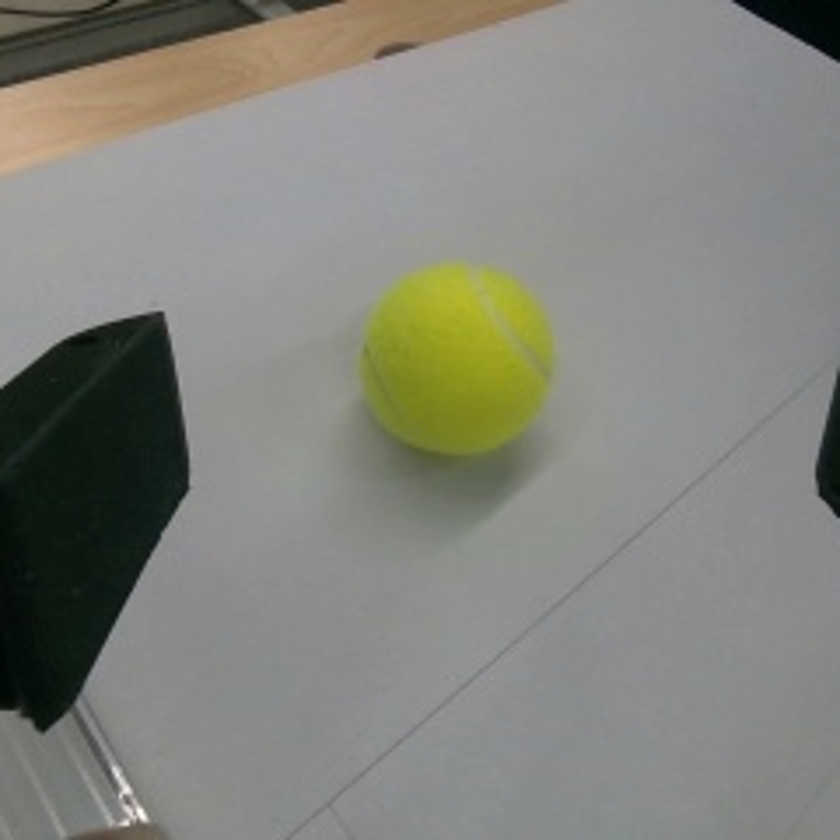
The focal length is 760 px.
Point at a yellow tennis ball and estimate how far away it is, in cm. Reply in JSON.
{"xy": [456, 341], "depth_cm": 23.6}
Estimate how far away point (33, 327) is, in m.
0.287
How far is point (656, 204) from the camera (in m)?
0.396
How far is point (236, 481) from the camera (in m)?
0.260
